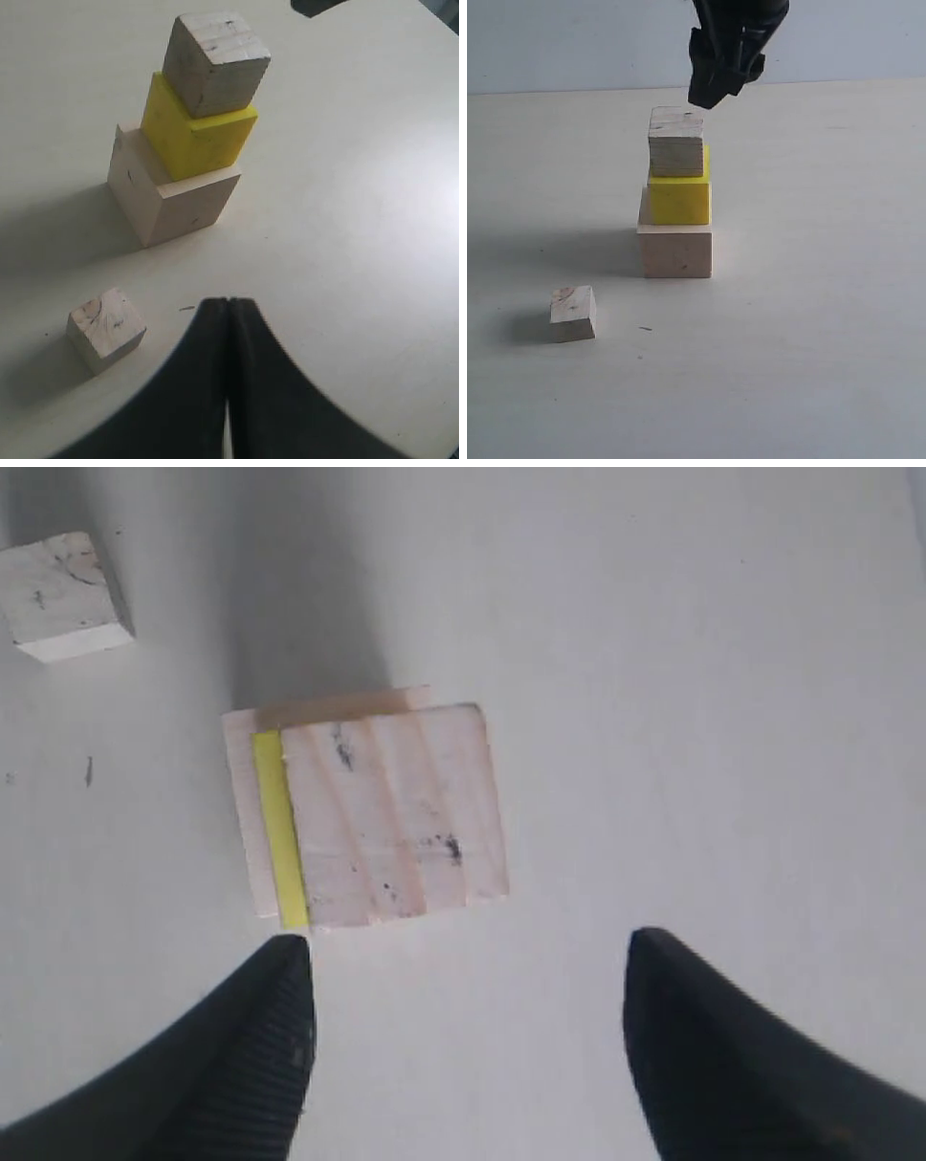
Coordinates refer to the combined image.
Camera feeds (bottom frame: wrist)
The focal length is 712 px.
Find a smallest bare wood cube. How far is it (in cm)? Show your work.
Location: (60, 594)
Endpoints: (44, 541), (75, 655)
Size in the image = √((75 - 44)² + (655 - 541)²) = 118 px
Physical size ≈ 5.2 cm
Distance from the camera = focal length × physical size / size in the image = 712 × 5.2 / 118 = 31.4 cm
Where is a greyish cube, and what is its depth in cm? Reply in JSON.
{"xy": [393, 814], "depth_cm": 17.8}
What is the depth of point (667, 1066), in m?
0.094
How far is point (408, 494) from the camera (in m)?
0.384
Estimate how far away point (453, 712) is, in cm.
18.3
